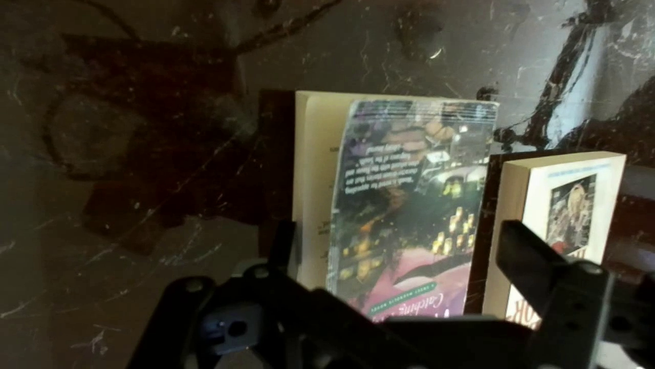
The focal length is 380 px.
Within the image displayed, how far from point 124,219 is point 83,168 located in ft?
0.080

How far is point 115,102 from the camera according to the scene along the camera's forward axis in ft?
0.457

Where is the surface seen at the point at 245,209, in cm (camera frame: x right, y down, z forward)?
(-3.9, 1.0, 17.2)

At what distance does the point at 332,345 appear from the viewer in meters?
0.080

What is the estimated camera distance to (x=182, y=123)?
0.151 m

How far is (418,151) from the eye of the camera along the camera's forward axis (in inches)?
6.50

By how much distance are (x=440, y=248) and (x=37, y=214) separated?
0.173 meters

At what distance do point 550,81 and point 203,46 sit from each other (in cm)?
20.9

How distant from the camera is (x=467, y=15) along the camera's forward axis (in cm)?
19.6

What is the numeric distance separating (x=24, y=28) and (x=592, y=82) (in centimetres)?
31.0

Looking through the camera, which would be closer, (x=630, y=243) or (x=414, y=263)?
(x=414, y=263)

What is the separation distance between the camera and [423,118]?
16.2 centimetres

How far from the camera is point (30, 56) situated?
0.413 feet

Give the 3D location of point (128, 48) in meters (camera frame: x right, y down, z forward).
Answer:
(-0.073, -0.050, 0.137)

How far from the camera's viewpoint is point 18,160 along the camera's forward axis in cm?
13.2

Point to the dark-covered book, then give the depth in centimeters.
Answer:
[404,190], 16.6 centimeters

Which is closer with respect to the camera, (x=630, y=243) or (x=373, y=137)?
(x=373, y=137)

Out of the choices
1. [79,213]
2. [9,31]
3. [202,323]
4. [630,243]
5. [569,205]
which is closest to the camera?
[202,323]
